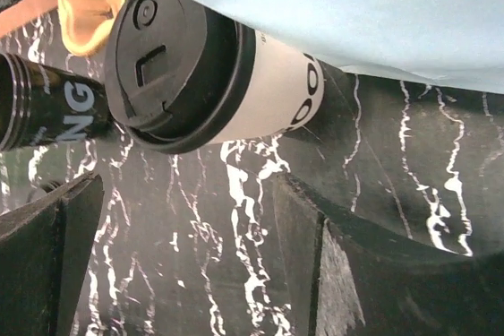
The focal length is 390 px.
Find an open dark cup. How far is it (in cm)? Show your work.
Location: (35, 106)
Edge pixels: (35, 62), (47, 144)
Span in pixels = sqrt((47 - 35)^2 + (144 - 62)^2) = 83 px
Actual span ≈ 7.2 cm
Depth = focal length * actual span / span in pixels = 390 * 7.2 / 83 = 33.8 cm
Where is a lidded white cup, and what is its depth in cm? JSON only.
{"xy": [184, 70], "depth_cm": 16.0}
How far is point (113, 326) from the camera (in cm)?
38.6
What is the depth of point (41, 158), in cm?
49.1
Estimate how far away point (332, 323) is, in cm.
8.5
